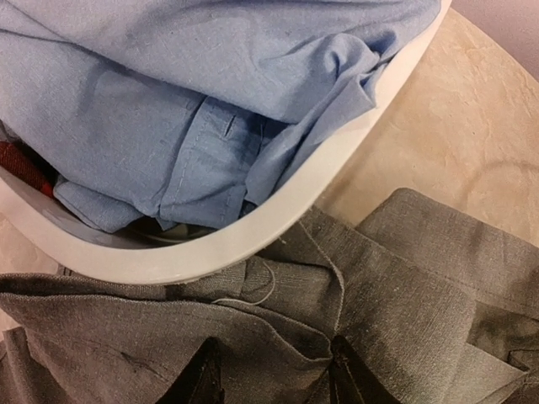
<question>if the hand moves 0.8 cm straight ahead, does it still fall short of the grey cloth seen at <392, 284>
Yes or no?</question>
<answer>yes</answer>
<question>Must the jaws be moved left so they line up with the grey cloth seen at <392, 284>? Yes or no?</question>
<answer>no</answer>
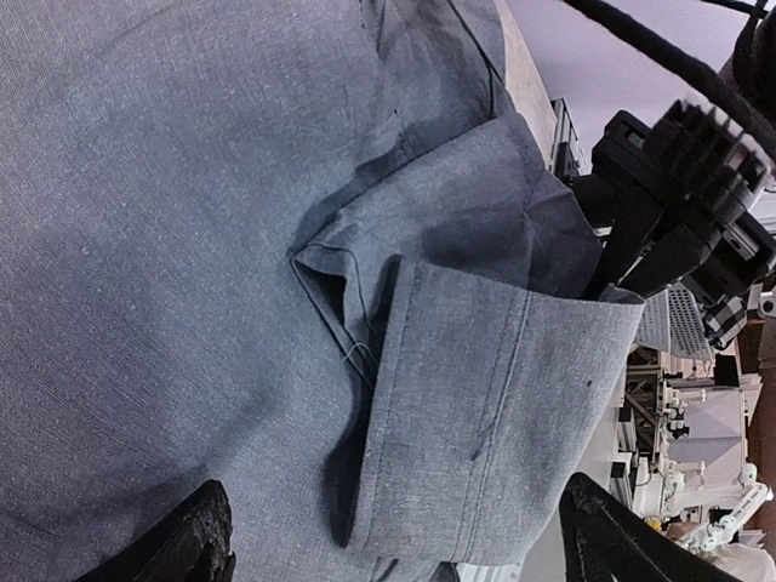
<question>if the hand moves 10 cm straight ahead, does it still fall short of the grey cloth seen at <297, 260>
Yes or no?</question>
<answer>no</answer>
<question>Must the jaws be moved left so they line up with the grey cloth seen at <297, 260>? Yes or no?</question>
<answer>yes</answer>
